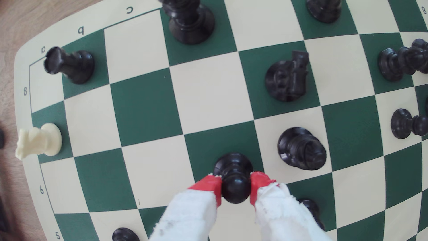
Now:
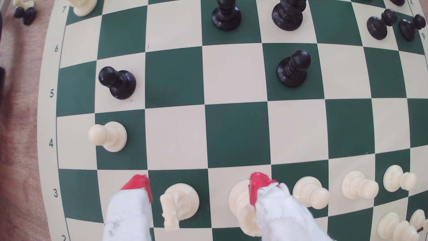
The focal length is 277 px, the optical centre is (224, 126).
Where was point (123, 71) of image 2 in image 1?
[122, 232]
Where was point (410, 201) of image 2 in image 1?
out of view
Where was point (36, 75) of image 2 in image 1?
[34, 213]
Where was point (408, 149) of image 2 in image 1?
[414, 236]
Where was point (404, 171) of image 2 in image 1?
out of view
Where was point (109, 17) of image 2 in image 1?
[81, 161]
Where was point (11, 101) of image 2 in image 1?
[20, 230]
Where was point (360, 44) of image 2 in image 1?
[381, 153]
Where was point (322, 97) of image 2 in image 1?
[333, 228]
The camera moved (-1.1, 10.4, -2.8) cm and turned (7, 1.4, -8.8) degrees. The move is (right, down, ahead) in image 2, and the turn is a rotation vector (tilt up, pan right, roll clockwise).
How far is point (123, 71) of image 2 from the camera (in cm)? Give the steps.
Match in image 1: (122, 232)
Lens distortion: too large to triangulate
Depth by eye ~ 16.0 cm
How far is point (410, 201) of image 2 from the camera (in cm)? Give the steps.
Match in image 1: out of view, so can't triangulate
Depth by eye ~ 15.5 cm
